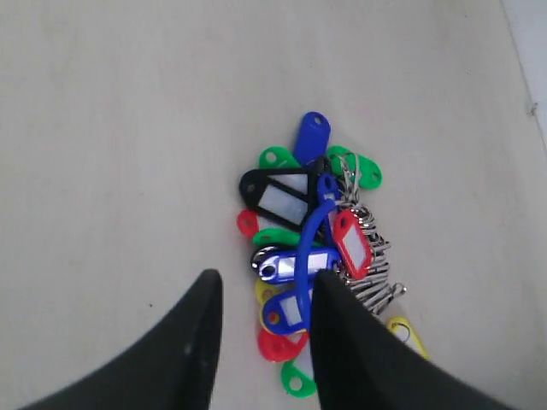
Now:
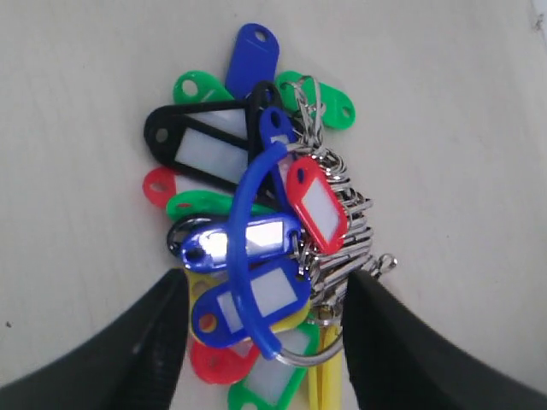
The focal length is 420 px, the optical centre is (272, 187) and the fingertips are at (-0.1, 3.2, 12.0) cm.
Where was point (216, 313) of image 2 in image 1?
[278, 311]
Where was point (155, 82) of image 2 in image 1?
[246, 147]
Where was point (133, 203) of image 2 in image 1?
[229, 233]
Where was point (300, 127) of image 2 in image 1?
[342, 187]
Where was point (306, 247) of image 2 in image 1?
[342, 273]
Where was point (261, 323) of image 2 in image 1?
[310, 320]
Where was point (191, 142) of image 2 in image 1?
[270, 194]
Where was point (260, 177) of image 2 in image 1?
[317, 221]
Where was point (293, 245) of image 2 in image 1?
[334, 270]
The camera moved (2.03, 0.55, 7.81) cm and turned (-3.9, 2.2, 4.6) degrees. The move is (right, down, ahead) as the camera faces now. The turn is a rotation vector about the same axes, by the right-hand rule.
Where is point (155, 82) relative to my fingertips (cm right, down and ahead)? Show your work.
In image 1: (246, 147)
Lens distortion: small
Corrected for the turn = (246, 147) rotated by (3.9, -2.2, -4.6) degrees = (225, 121)
Disparity in x = 225 - 155 = 70 px
Pixels from centre = 225 - 272 = -47 px
Depth = (focal length * move right - pixels from centre * move ahead) / disparity = (420 * 2.03 - (-47) * 7.81) / 70 = (852.6 - (-367.07)) / 70 = 1219.67 / 70 = 17.4 cm
Right of the camera = (x - centre x) * depth / focal length = (155 - 272) * 17.4 / 420 = -4.8 cm
Down from the camera = (y - centre y) * depth / focal length = (82 - 187) * 17.4 / 420 = -4.3 cm
From the fingertips = (right, down, depth) - fingertips = (-4.8, -4.3, 17.4) - (-0.1, 3.2, 12.0) = (-4.7, -7.5, 5.4) cm
Between the fingers? no
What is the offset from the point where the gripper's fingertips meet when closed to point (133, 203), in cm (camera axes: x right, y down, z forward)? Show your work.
In image 1: (229, 233)
Lens distortion: small
Corrected for the turn = (229, 233) rotated by (3.9, -2.2, -4.6) degrees = (216, 208)
Disparity in x = 216 - 133 = 83 px
Pixels from centre = 216 - 272 = -56 px
Depth = (focal length * move right - pixels from centre * move ahead) / disparity = (420 * 2.03 - (-56) * 7.81) / 83 = (852.6 - (-437.36)) / 83 = 1289.96 / 83 = 15.5 cm
Right of the camera = (x - centre x) * depth / focal length = (133 - 272) * 15.5 / 420 = -5.1 cm
Down from the camera = (y - centre y) * depth / focal length = (203 - 187) * 15.5 / 420 = 0.6 cm
From the fingertips = (right, down, depth) - fingertips = (-5.1, 0.6, 15.5) - (-0.1, 3.2, 12.0) = (-5.0, -2.6, 3.5) cm
Between the fingers? no
